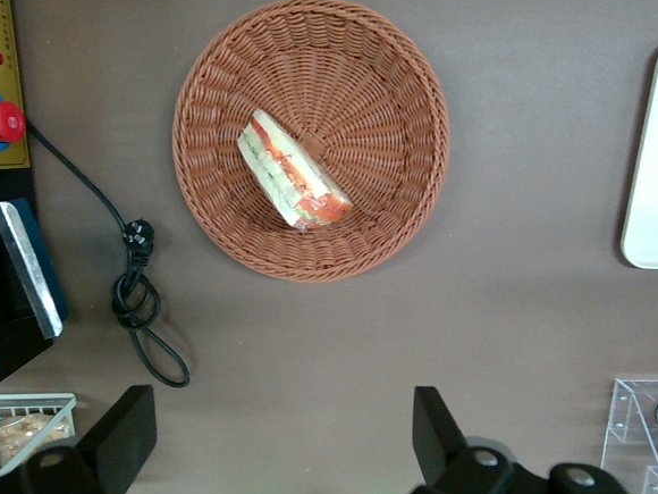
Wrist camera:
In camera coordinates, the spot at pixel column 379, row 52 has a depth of 0.467 meters.
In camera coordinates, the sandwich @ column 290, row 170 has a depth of 0.429 meters.
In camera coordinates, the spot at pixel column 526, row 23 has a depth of 0.488 meters.
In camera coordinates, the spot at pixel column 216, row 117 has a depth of 0.500 meters.
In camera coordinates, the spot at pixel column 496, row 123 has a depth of 0.513 meters.
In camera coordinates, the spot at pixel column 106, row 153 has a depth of 0.523 meters.
